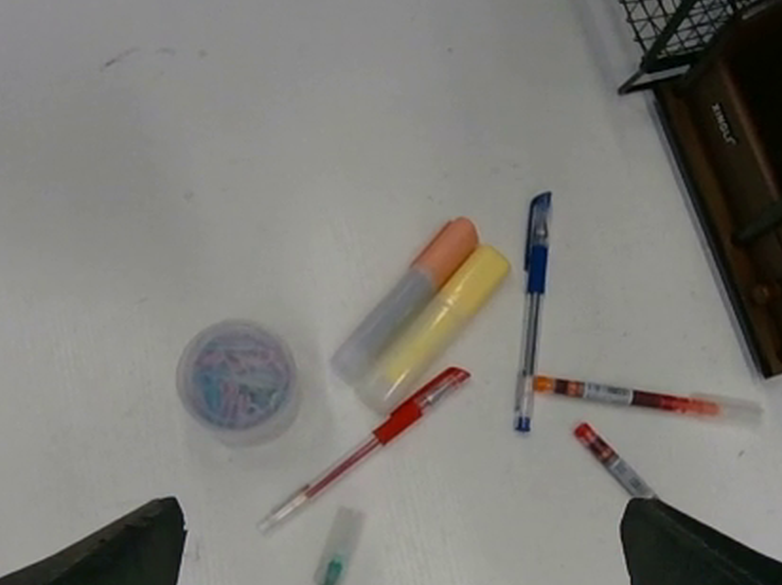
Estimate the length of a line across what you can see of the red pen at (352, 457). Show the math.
True span ~ 14.5 cm
Endpoints: (262, 529), (462, 370)
Span in pixels = sqrt((462 - 262)**2 + (529 - 370)**2) = 256 px
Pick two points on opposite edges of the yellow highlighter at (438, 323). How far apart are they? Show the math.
True span ~ 11.7 cm
Endpoints: (369, 406), (498, 252)
Span in pixels = sqrt((498 - 369)**2 + (406 - 252)**2) = 201 px
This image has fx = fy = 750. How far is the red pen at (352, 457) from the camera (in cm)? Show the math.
Depth = focal length * true span / span in pixels = 750 * 14.5 / 256 = 42.5 cm
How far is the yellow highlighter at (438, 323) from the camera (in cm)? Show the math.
Depth = focal length * true span / span in pixels = 750 * 11.7 / 201 = 43.7 cm
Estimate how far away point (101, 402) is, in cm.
41.5
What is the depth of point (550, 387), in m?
0.438
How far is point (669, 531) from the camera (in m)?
0.126
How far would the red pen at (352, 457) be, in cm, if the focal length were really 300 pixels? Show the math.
Depth = focal length * true span / span in pixels = 300 * 14.5 / 256 = 17.0 cm
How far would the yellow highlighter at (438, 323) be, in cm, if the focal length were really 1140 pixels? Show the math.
Depth = focal length * true span / span in pixels = 1140 * 11.7 / 201 = 66.4 cm
